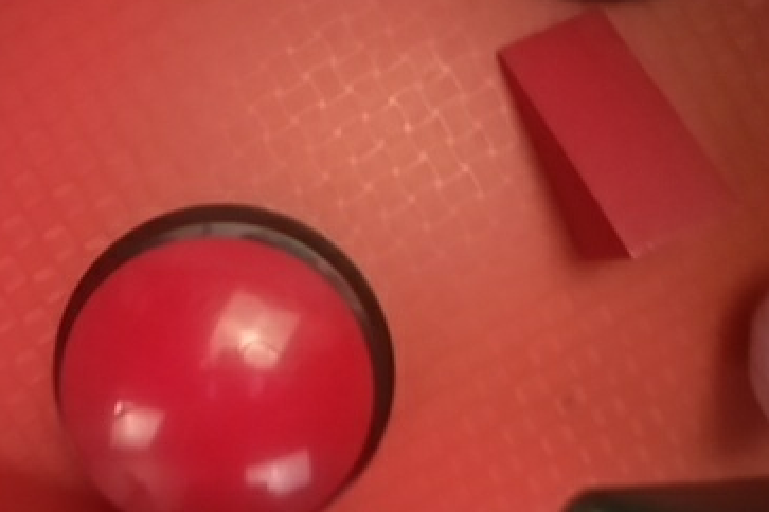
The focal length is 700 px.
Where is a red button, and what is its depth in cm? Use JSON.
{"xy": [217, 381], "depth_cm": 14.6}
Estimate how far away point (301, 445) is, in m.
0.15
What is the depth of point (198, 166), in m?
0.18
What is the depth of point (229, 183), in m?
0.18
